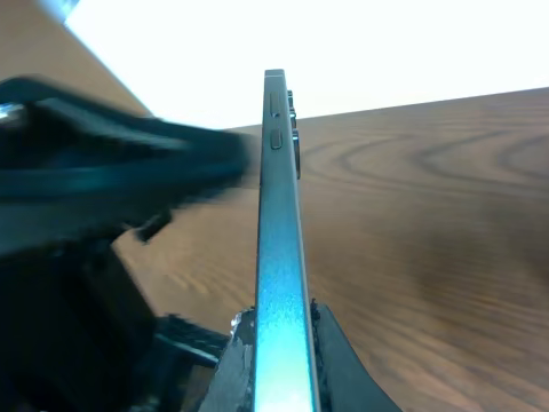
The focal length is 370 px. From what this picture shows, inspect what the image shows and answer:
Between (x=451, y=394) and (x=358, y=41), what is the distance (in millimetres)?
420

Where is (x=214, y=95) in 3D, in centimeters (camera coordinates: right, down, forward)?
(-12.3, -22.7, 76.2)

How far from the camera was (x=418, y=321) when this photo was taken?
33.1 centimetres

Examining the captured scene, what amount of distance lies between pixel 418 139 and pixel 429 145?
0.024m

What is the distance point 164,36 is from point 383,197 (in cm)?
50.9

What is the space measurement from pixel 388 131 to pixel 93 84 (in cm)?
70.0

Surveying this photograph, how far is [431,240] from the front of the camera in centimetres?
37.5

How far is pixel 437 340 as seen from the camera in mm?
312

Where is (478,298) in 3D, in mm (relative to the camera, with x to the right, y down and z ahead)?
(174, 79, 315)

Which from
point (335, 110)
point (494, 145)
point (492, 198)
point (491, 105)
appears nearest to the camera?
point (492, 198)

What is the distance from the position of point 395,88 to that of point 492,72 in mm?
124

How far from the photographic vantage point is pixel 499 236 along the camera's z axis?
0.339 m

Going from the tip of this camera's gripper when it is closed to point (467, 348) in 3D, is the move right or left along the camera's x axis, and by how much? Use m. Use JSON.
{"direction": "right", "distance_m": 0.155}

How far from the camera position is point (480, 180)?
15.26 inches

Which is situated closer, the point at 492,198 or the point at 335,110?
the point at 492,198

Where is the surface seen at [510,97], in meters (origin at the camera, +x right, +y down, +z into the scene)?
(0.281, -0.128, 0.436)

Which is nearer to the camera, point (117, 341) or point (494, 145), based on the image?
point (117, 341)

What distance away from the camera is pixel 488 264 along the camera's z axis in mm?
328

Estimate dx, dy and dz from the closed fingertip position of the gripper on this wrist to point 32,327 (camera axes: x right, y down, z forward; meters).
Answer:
(-0.074, 0.003, 0.018)

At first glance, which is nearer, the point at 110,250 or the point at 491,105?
the point at 110,250

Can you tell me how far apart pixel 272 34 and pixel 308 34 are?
0.062 meters

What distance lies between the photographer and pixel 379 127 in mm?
538

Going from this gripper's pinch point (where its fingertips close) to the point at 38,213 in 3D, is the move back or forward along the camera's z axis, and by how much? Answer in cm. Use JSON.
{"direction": "back", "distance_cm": 2.6}

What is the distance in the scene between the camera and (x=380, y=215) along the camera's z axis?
0.433m

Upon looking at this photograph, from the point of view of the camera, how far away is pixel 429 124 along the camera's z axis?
484mm

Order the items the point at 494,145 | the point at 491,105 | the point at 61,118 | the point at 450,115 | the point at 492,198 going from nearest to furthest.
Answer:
the point at 61,118, the point at 492,198, the point at 494,145, the point at 491,105, the point at 450,115

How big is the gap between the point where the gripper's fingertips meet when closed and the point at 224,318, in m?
0.394
